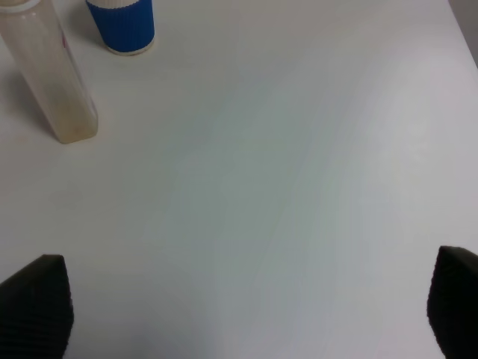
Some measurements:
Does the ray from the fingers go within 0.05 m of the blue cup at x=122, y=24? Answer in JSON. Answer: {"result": false}
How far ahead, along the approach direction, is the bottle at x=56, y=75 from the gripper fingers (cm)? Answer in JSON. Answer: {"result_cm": 26.2}
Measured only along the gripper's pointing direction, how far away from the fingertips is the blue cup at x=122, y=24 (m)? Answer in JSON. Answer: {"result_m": 0.386}
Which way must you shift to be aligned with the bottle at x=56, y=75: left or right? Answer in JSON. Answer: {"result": "left"}
